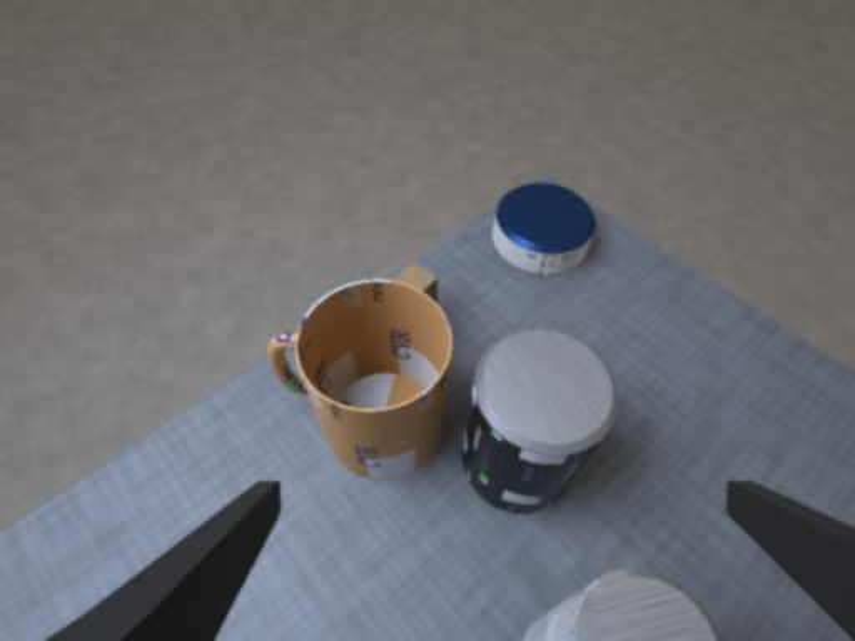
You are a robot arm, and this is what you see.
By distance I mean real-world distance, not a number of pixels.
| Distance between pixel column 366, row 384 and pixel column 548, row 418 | 16.7 centimeters |
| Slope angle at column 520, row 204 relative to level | 0° |
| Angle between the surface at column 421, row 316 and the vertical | 0° |
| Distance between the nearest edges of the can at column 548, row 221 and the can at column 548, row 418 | 12.8 centimeters |
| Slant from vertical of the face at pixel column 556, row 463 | 0° |
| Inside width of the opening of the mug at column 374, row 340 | 8.2 centimeters |
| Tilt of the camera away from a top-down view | 35° |
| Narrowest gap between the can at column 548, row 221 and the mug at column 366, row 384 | 13.7 centimeters |
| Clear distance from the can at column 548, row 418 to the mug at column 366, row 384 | 1.5 centimeters |
